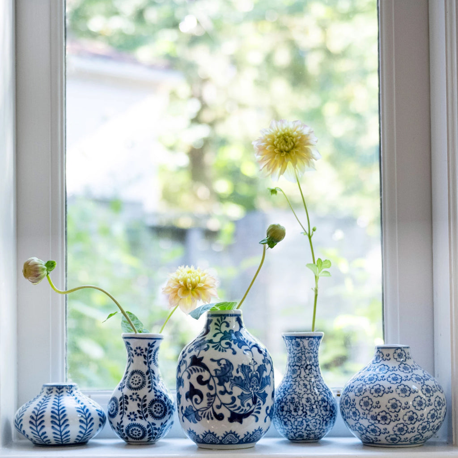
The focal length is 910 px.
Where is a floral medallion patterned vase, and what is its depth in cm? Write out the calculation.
Location: (225, 384)
Edge pixels: (223, 311), (226, 447)
Size in the image = √((226 − 223)² + (447 − 311)²) = 136 px
True size ≈ 13.8 cm
Depth = focal length × true size ÷ size in the image = 910 × 13.8 ÷ 136 = 92.3 cm
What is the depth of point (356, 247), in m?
1.080
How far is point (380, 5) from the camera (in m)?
1.080
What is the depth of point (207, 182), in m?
1.083
